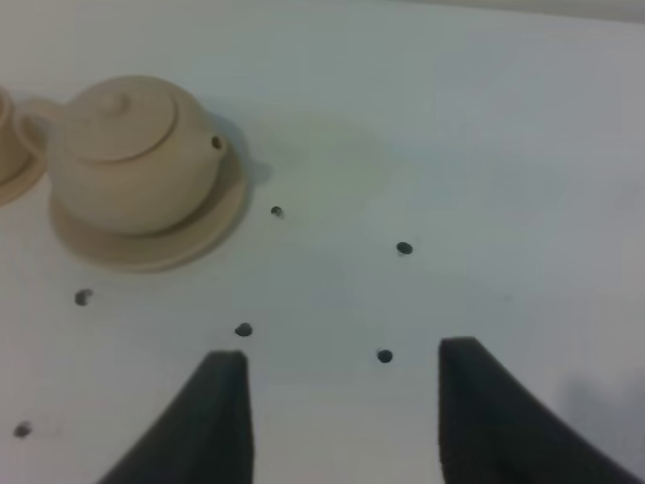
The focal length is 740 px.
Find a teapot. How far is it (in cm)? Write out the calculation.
Position in the image: (133, 150)
Opposite edges: (54, 191), (198, 102)
Span in the image = √((198 − 54)² + (191 − 102)²) = 169 px
True span ≈ 8.5 cm
Depth = focal length × true span / span in the image = 740 × 8.5 / 169 = 37.2 cm
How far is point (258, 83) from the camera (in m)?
0.471
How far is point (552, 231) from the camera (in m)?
0.388
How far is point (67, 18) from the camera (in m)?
0.525
